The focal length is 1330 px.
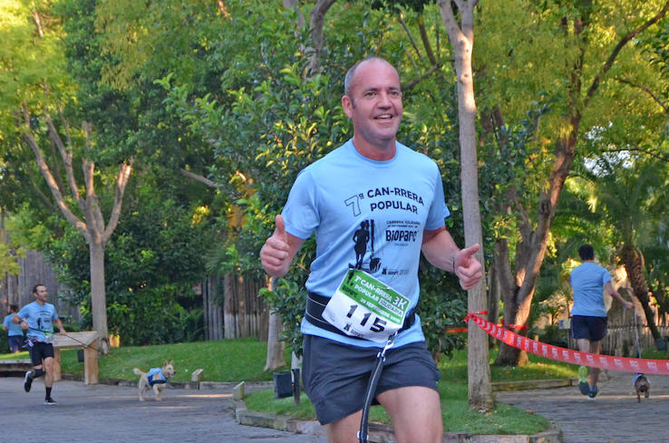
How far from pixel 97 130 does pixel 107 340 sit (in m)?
5.38

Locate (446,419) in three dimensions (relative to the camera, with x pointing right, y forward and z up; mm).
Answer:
(1213, 14273, -2149)

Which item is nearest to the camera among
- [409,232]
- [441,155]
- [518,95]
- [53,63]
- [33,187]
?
[409,232]

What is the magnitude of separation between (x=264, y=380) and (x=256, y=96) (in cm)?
863

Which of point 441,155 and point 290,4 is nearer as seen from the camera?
point 441,155

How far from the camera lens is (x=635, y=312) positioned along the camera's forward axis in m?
30.4

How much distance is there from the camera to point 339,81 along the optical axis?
18.7 m

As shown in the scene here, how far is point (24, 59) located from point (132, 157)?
3.77 metres

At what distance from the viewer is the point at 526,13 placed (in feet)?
75.0

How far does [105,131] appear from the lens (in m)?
32.8

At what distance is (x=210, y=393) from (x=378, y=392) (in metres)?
19.7

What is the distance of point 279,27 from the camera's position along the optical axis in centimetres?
1906

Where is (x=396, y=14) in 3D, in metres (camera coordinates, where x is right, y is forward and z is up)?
(0.95, 20.61, 3.17)

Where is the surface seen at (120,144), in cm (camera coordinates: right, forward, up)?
(-521, 3230, 187)

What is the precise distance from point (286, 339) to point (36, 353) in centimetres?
698

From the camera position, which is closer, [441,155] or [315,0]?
[441,155]

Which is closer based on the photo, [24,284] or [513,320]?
[513,320]

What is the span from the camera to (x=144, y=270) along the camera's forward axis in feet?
122

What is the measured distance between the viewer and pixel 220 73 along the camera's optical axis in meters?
28.1

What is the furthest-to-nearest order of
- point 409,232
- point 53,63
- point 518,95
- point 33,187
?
1. point 33,187
2. point 53,63
3. point 518,95
4. point 409,232

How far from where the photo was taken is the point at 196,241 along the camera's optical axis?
126 feet

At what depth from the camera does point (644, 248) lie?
36.0m

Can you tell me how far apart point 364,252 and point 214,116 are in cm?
1336
